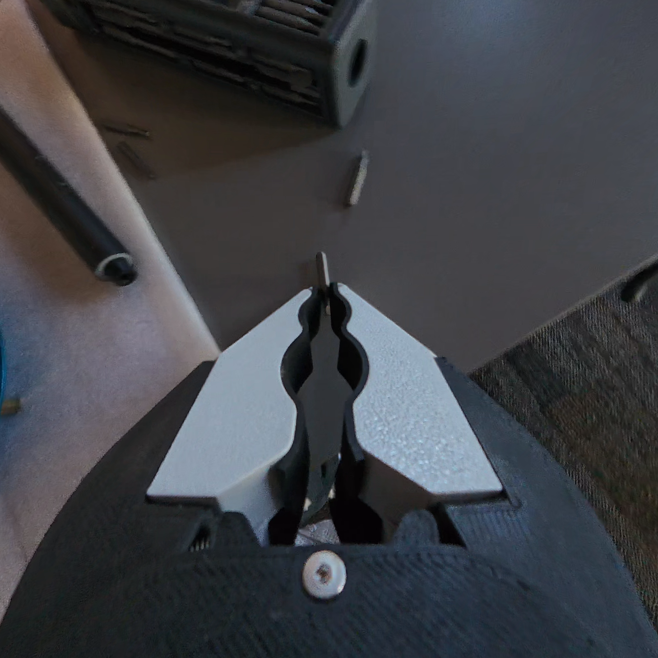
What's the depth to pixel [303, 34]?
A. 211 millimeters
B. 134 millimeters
B. 134 millimeters
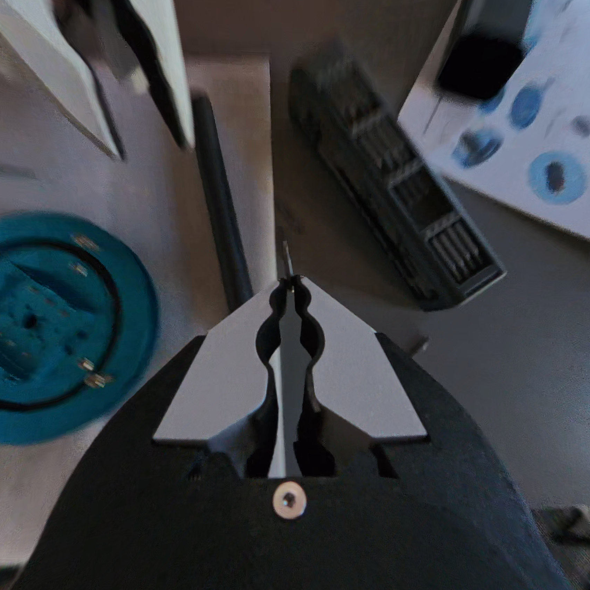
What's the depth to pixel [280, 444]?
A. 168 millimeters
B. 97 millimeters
A. 168 millimeters
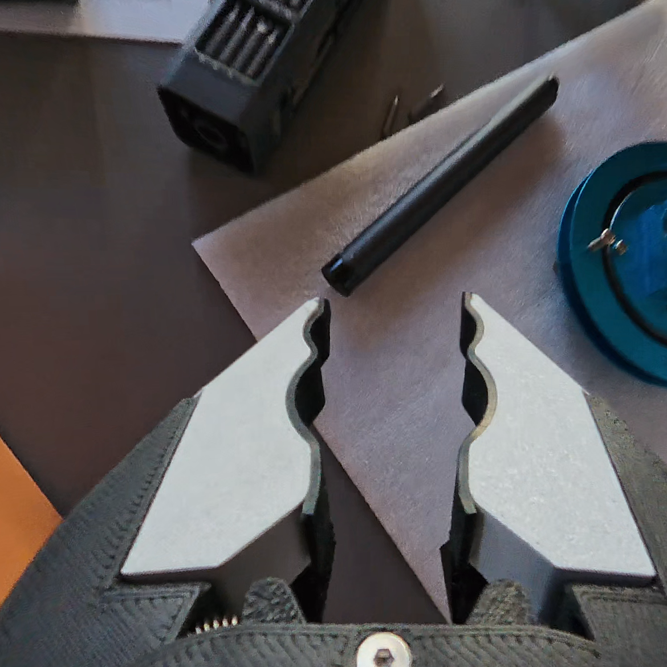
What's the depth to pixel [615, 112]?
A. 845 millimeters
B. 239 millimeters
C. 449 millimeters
B. 239 millimeters
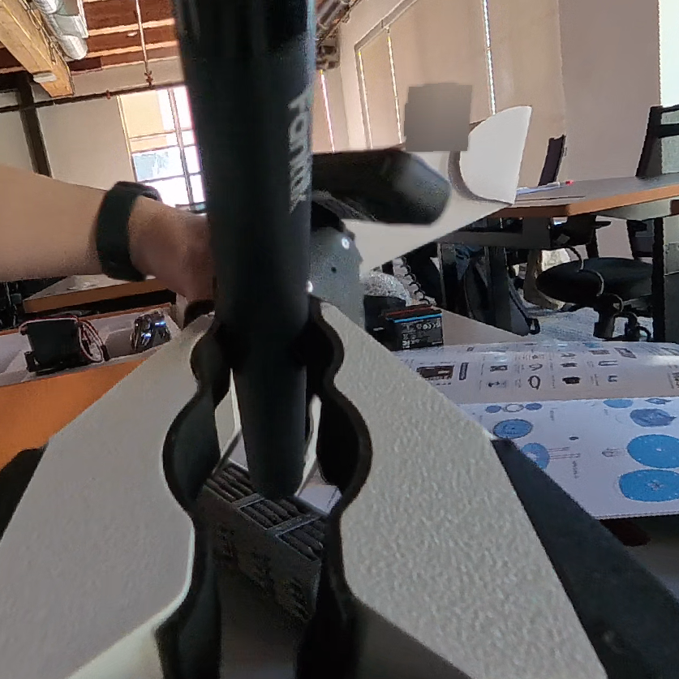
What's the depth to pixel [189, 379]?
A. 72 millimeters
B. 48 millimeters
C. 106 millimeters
C. 106 millimeters
